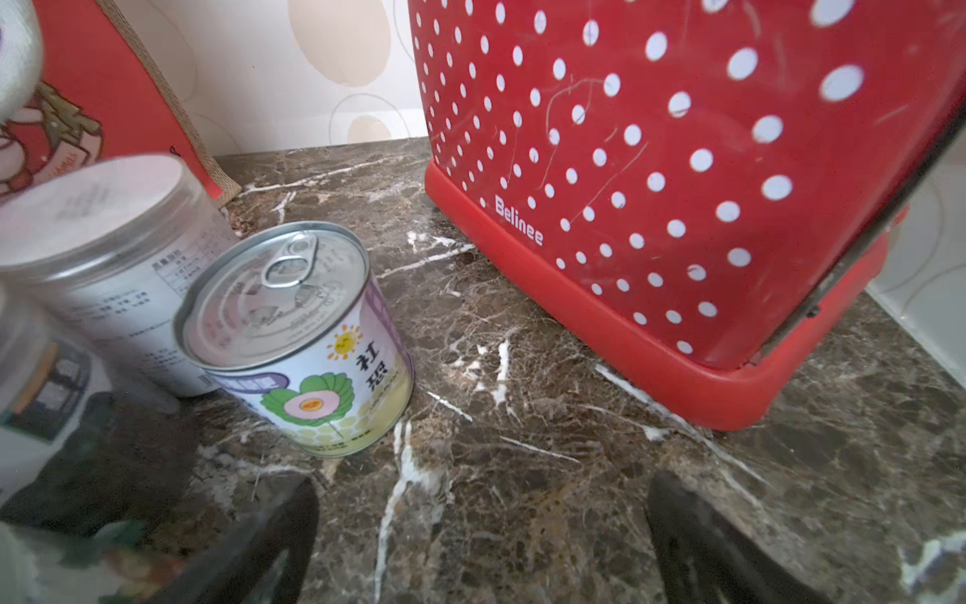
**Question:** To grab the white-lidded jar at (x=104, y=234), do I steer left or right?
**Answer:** left

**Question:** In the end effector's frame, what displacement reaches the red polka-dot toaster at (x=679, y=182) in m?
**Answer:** 0.064 to the right / 0.071 up / 0.052 forward

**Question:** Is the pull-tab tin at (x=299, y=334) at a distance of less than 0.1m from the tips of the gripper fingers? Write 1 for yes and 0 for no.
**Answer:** 1

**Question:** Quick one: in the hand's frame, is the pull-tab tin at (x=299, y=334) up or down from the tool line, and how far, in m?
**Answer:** 0.023 up

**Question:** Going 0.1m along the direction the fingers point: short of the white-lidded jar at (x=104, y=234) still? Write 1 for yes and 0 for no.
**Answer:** 0

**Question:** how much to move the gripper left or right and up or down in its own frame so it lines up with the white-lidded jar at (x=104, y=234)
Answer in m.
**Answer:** 0.152 to the left / 0.050 up

